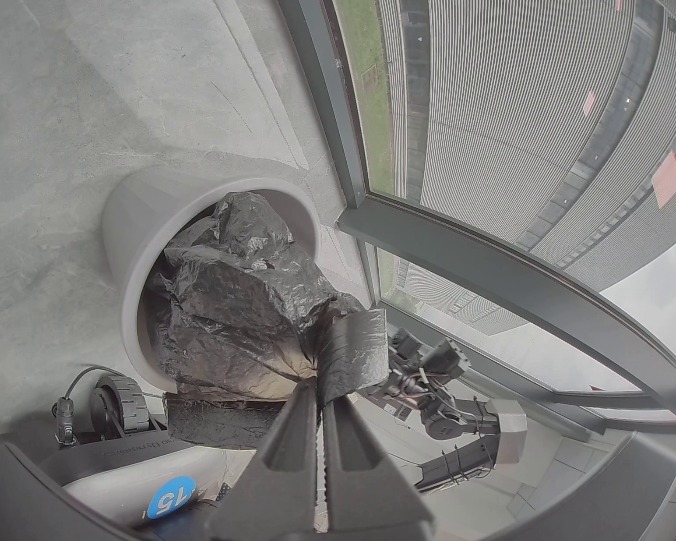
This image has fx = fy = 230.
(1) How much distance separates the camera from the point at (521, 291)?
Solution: 0.583 m
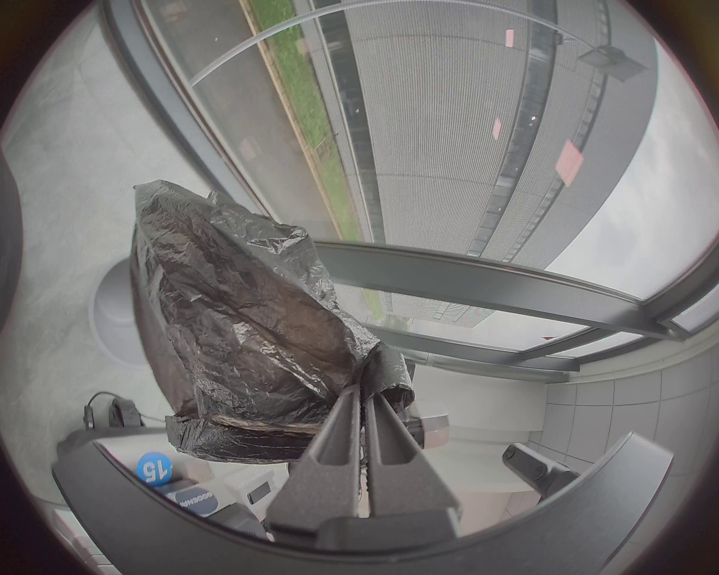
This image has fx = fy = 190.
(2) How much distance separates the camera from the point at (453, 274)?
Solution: 0.668 m
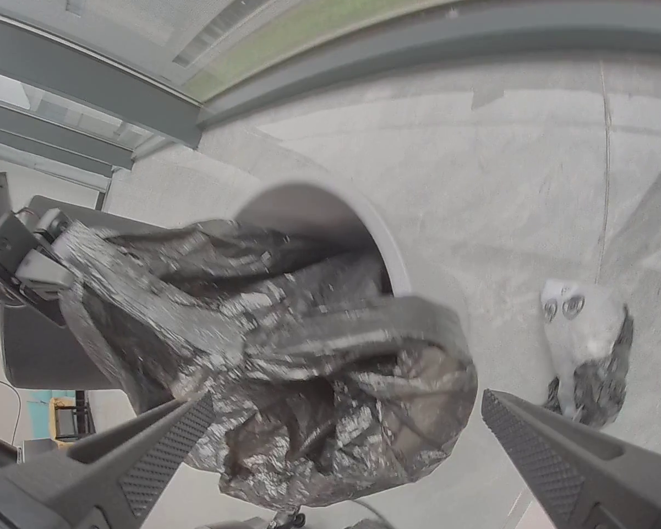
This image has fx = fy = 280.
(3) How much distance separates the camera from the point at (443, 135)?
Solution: 0.360 m
